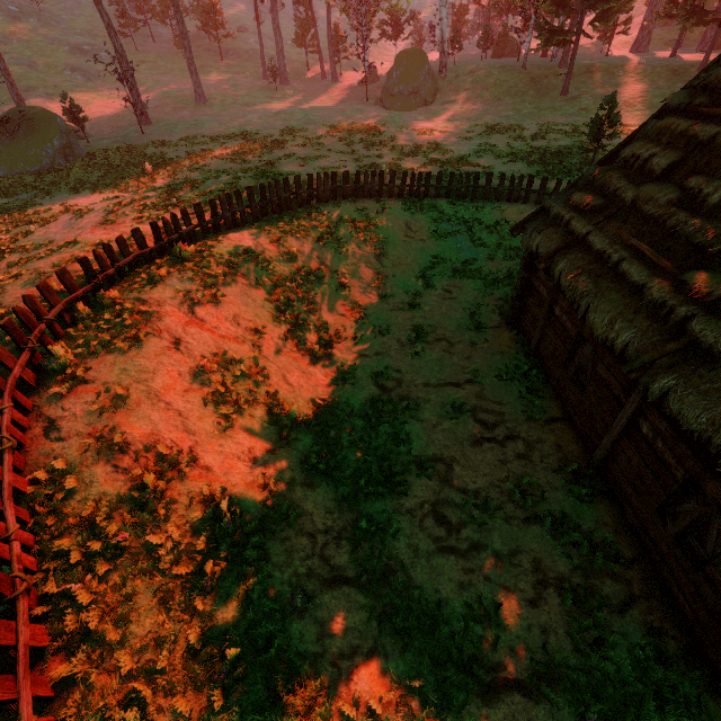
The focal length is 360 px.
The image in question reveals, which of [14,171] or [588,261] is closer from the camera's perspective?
[588,261]

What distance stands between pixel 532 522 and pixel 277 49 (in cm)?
6579

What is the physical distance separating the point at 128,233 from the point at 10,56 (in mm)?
65386

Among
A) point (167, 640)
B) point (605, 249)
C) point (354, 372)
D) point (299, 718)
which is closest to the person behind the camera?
point (299, 718)

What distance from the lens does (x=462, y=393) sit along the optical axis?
411 inches

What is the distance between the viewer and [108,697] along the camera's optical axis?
445 cm

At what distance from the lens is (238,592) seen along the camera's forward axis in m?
5.97

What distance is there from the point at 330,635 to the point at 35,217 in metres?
22.7

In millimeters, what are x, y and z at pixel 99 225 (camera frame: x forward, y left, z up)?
(13719, 9925, 5123)

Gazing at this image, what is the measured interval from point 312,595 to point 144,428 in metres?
4.52

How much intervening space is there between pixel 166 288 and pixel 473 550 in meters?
10.0

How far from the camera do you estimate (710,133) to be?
290 inches

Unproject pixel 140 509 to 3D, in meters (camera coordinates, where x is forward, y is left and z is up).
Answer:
(6.24, 3.81, -2.58)

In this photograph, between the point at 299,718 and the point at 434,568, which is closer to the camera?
the point at 299,718

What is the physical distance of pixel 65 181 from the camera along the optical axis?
23.7 m

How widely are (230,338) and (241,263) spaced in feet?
11.6

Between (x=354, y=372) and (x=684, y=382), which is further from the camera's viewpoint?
(x=354, y=372)

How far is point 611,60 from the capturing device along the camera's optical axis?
3825 cm

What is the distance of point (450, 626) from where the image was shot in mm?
6363

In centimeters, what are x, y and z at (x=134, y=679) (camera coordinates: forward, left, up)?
(473, 296, -419)

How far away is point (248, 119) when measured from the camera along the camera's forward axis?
36562 millimetres

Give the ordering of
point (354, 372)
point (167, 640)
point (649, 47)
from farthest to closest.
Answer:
1. point (649, 47)
2. point (354, 372)
3. point (167, 640)

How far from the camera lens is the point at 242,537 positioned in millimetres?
6598
